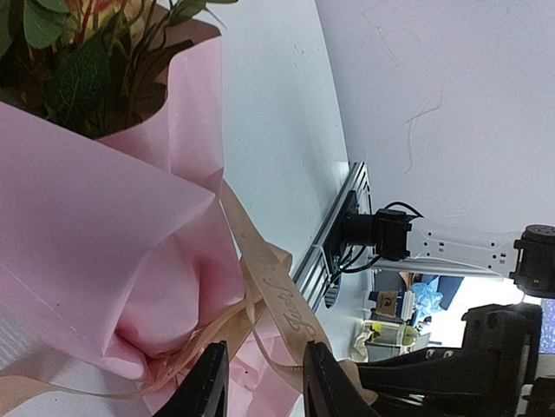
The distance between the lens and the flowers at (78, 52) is 0.092 metres.
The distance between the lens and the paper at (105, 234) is 0.085 metres.
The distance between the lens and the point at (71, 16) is 0.088 metres.
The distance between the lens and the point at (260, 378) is 0.240 metres.
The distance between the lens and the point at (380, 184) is 0.689 metres.
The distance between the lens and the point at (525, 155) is 0.477 metres.
